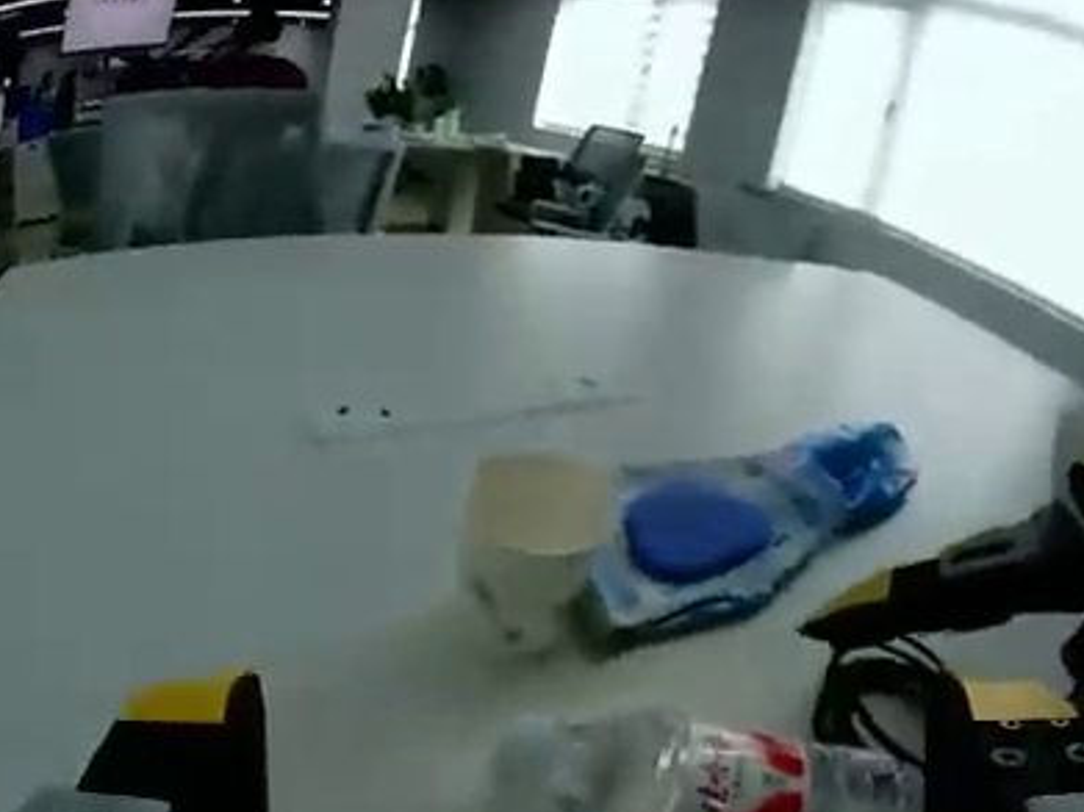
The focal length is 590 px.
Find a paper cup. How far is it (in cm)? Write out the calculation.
Location: (544, 516)
Edges: (463, 540), (589, 561)
Span in the image = sqrt((589 - 463)**2 + (561 - 540)**2) = 128 px
Physical span ~ 5.4 cm
Distance = focal length * physical span / span in the image = 590 * 5.4 / 128 = 24.9 cm
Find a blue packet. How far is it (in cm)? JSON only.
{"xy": [716, 533], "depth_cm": 34.9}
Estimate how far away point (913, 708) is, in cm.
26.3
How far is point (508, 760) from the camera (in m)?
0.208
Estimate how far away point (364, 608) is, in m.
0.268
